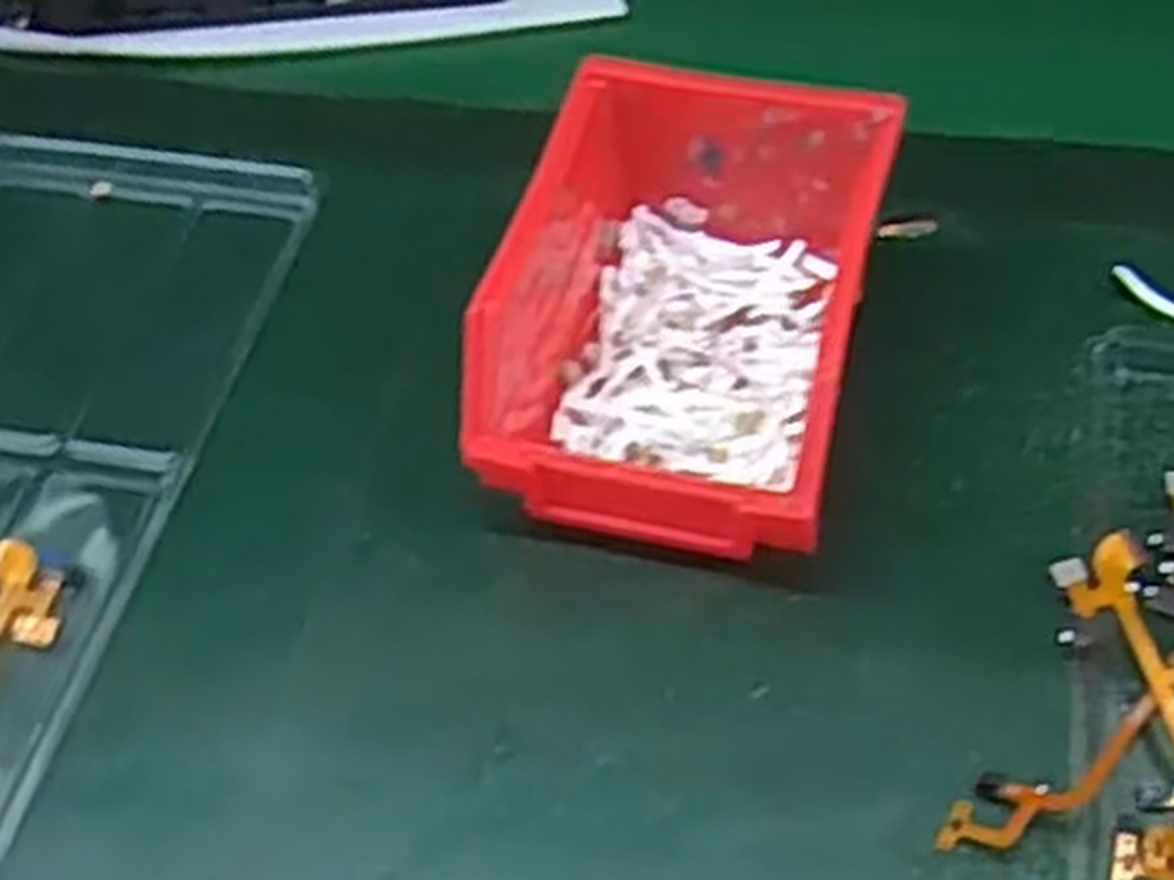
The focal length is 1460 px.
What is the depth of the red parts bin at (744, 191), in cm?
45.7
